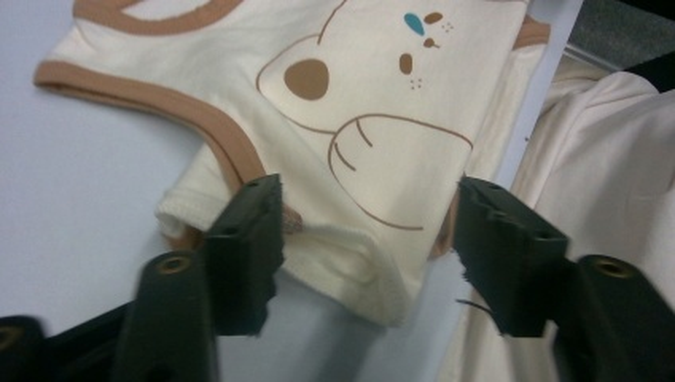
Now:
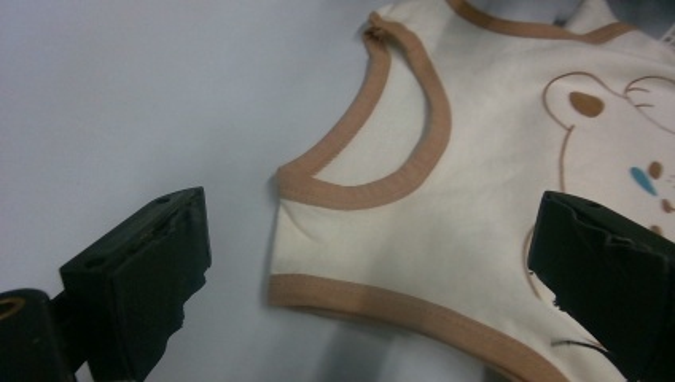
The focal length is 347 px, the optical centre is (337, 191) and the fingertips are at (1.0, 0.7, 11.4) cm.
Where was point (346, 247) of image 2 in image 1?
[120, 56]
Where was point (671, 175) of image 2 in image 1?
[446, 23]
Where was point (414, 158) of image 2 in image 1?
[210, 3]
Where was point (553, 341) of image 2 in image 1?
[247, 110]
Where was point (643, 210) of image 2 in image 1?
[402, 43]
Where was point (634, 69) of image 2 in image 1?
out of view
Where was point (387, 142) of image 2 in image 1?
out of view
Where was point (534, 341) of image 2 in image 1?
[230, 108]
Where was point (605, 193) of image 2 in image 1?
[368, 28]
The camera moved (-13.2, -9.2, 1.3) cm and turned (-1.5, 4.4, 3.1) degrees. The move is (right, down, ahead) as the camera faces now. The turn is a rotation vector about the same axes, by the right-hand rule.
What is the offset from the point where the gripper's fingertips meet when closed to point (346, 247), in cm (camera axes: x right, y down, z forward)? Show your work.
Same point in image 1: (120, 56)
Lens distortion: small
Corrected for the turn = (120, 56) rotated by (1.5, -4.4, -3.1) degrees = (70, 51)
Shift in x = 70 − 346 = -276 px
Pixels from centre = 70 − 337 = -267 px
Depth = (focal length × move right − pixels from centre × move ahead) / shift = (347 × (-13.2) − (-267) × 1.3) / (-276) = (-4580.4 − (-347.1)) / (-276) = -4233.3 / (-276) = 15.3 cm
Right of the camera = (x − centre x) × depth / focal length = (346 − 337) × 15.3 / 347 = 0.4 cm
Down from the camera = (y − centre y) × depth / focal length = (247 − 191) × 15.3 / 347 = 2.5 cm
Offset = (right, down, depth) − fingertips = (0.4, 2.5, 15.3) − (1.0, 0.7, 11.4) = (-0.6, 1.8, 3.9) cm
Between the fingers? no
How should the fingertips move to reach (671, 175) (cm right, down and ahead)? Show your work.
Same point in image 1: (446, 23)
Lens distortion: small
Corrected for the turn = (446, 23) rotated by (1.5, -4.4, -3.1) degrees = (409, 10)
Shift in x = 409 − 671 = -262 px
Pixels from centre = 409 − 337 = 72 px
Depth = (focal length × move right − pixels from centre × move ahead) / shift = (347 × (-13.2) − 72 × 1.3) / (-262) = (-4580.4 − 93.6) / (-262) = -4674 / (-262) = 17.8 cm
Right of the camera ≈ 17.3 cm
Down from the camera ≈ -0.8 cm
Offset = (right, down, depth) − fingertips = (17.3, -0.8, 17.8) − (1.0, 0.7, 11.4) = (16.3, -1.5, 6.4) cm
Between the fingers? no
